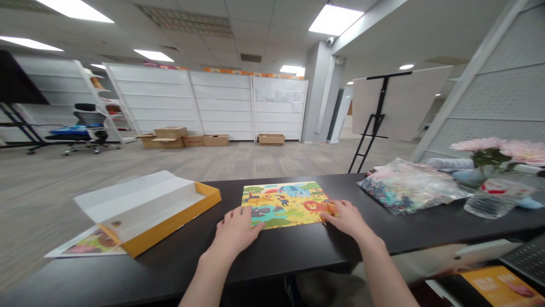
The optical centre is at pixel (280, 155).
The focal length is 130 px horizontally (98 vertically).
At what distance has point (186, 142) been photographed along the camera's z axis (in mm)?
2760

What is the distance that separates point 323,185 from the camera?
1.288 metres

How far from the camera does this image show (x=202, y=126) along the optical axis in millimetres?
2919

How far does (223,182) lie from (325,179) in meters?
1.167

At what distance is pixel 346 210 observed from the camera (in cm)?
33.4

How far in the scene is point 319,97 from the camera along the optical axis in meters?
2.735

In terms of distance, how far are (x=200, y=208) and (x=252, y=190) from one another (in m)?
0.181

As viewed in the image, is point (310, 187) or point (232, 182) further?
point (232, 182)

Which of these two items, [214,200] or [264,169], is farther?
[264,169]

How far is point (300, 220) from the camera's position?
0.375 meters

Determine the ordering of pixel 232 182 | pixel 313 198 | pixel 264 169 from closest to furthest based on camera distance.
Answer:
pixel 313 198
pixel 232 182
pixel 264 169

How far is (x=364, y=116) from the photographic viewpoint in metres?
1.162

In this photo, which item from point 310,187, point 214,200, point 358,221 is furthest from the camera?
point 310,187

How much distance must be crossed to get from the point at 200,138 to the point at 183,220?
2.949 m

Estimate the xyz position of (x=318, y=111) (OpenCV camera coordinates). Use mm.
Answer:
(842, -1296, 2943)

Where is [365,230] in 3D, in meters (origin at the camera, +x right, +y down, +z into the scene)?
(0.184, 0.214, 0.286)

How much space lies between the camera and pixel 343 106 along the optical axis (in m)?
3.013

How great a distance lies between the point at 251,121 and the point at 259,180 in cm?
196.9

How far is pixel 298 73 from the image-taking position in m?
3.547

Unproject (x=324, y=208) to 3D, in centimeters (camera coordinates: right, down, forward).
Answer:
(14.1, 22.6, 43.0)

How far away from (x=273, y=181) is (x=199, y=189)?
4.017 feet

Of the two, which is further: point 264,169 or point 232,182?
point 264,169

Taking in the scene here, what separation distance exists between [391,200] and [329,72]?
309.0cm
